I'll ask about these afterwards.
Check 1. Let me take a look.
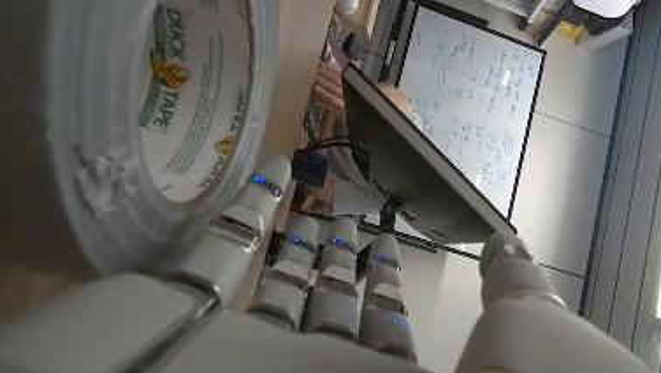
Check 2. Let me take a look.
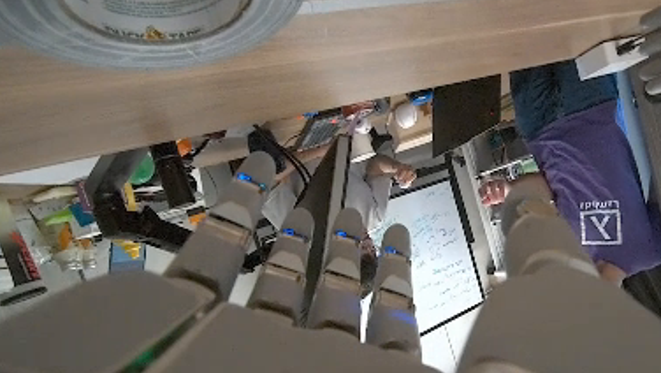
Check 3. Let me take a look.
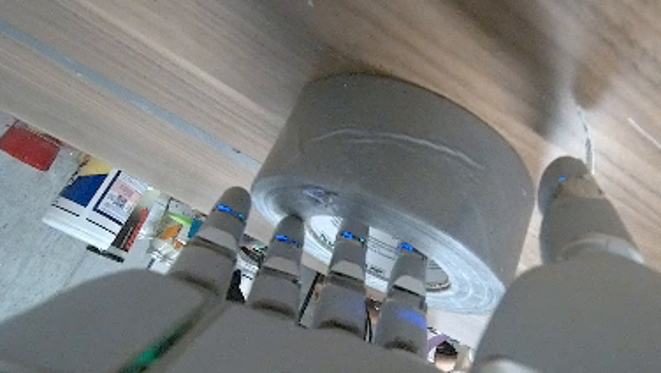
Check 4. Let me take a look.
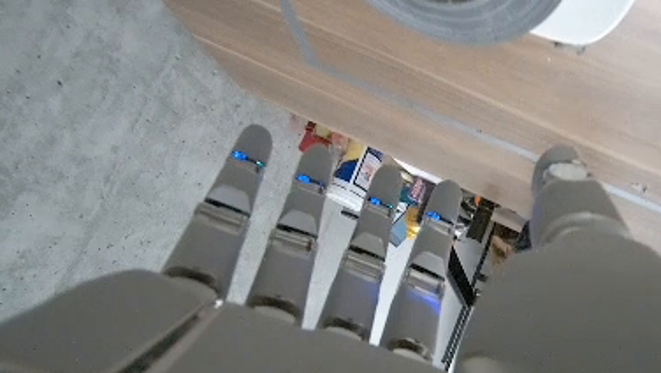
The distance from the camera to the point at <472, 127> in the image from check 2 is 85 cm.
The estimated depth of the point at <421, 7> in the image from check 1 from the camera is 194 cm.
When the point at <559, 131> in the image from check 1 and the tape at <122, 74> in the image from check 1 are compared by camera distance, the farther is the point at <559, 131> in the image from check 1.
